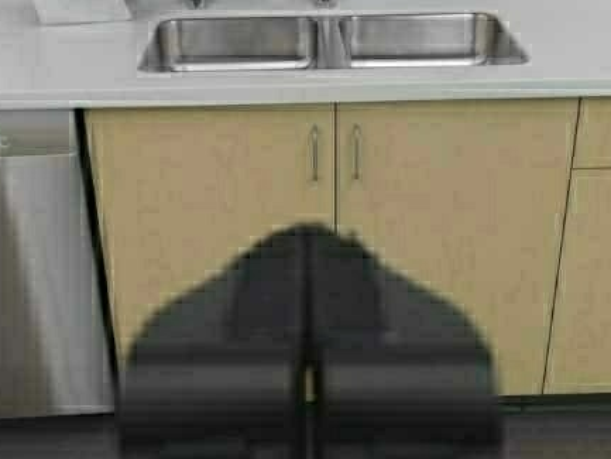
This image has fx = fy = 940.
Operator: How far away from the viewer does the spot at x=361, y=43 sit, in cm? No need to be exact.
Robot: Looks like 196 cm.
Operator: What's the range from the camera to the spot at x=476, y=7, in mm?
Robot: Estimated at 1958 mm.
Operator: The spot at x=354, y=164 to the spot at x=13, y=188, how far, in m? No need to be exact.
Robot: Somewhere around 0.60 m.
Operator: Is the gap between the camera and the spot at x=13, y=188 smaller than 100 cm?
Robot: nope
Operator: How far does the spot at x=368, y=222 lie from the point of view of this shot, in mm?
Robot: Roughly 1709 mm.
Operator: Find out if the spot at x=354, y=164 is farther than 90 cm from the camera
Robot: yep
